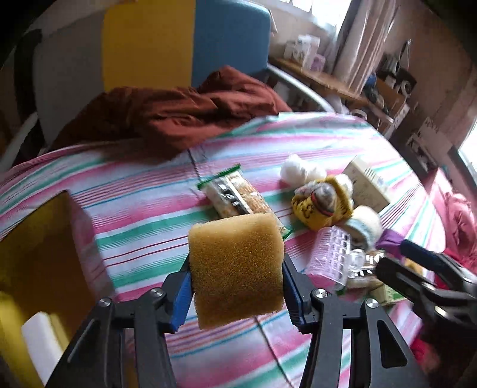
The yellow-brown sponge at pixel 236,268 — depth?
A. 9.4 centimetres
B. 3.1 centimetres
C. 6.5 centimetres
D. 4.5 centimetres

A.

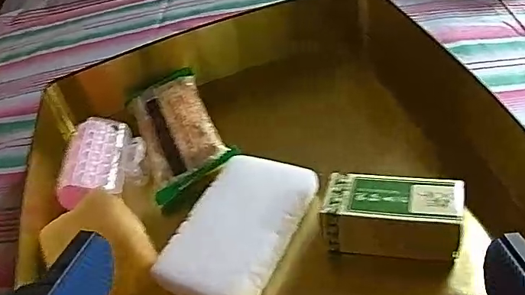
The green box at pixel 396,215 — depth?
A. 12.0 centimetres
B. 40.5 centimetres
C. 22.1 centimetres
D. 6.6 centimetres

C.

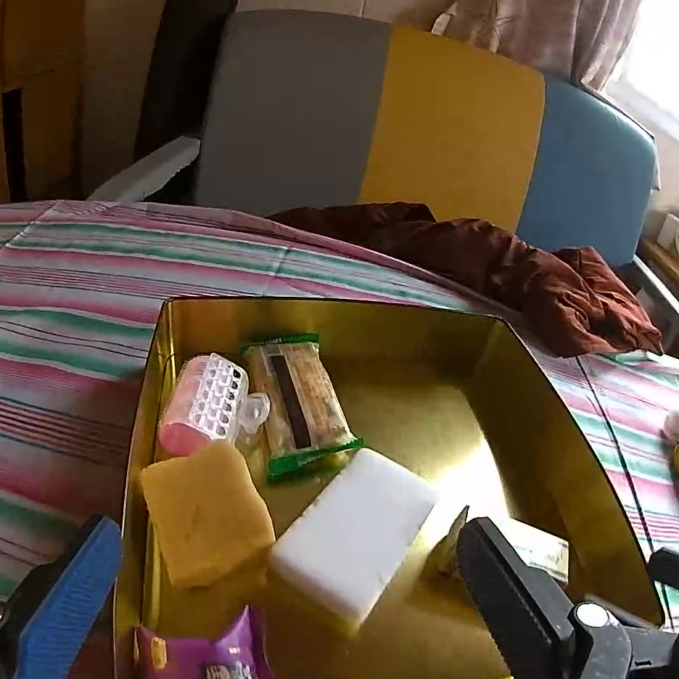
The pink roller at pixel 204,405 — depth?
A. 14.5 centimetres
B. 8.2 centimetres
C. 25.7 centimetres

C.

